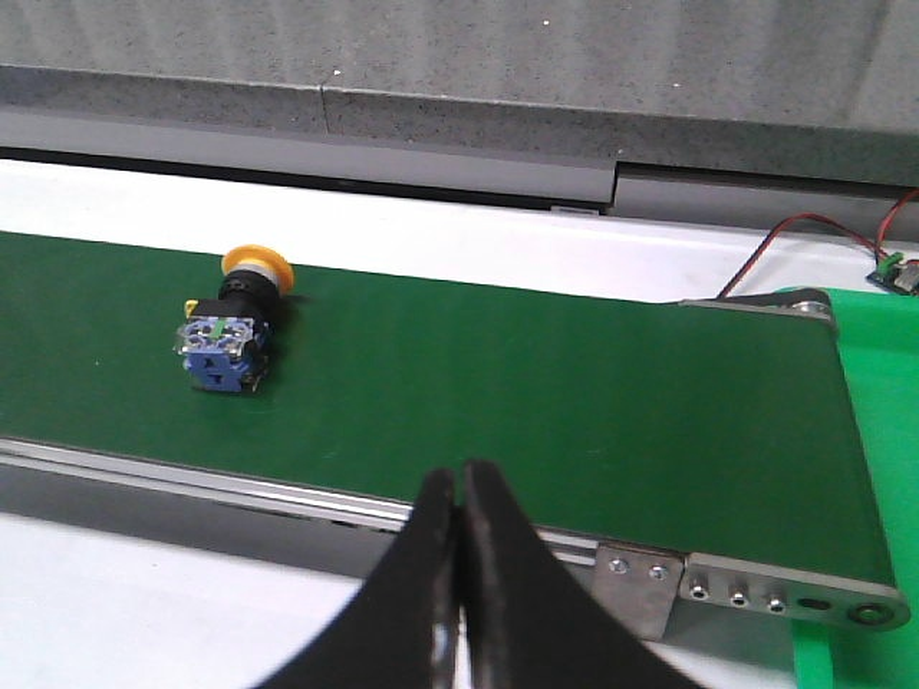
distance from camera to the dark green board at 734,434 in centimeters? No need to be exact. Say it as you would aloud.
thirty-two centimetres
